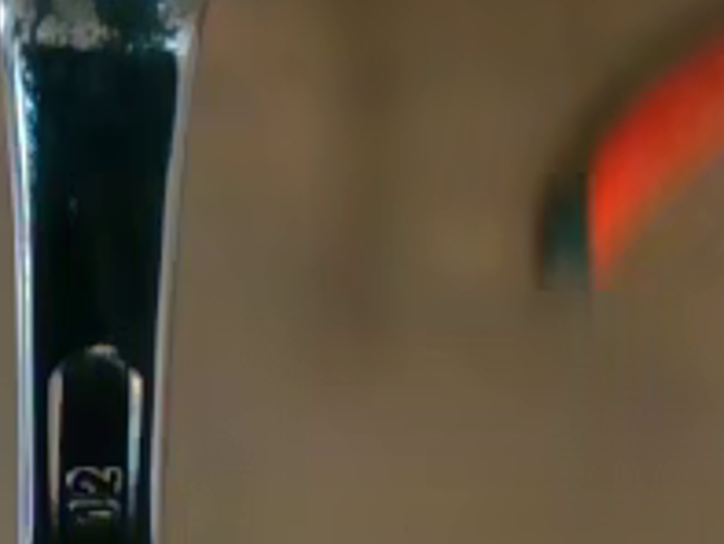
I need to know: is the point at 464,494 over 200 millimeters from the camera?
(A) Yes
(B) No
A
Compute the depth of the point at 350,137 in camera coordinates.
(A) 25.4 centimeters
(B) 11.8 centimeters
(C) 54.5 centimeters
A
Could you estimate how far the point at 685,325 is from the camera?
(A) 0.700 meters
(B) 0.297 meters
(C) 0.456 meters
B
